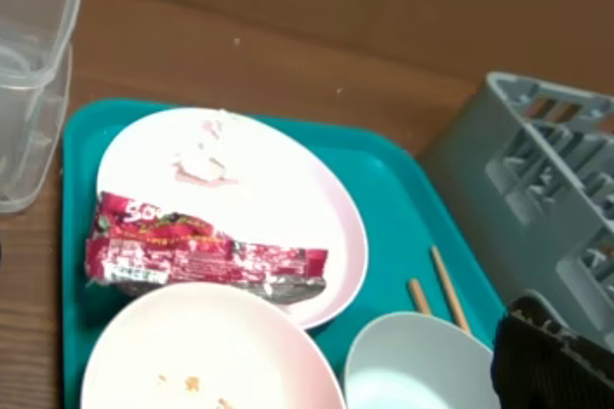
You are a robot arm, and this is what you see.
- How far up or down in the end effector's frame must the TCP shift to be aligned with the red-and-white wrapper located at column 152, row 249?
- It's 0.112 m down in the gripper's frame.
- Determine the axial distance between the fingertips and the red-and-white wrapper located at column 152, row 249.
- Approx. 0.165 m.
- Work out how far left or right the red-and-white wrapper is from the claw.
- Close to 0.038 m left.
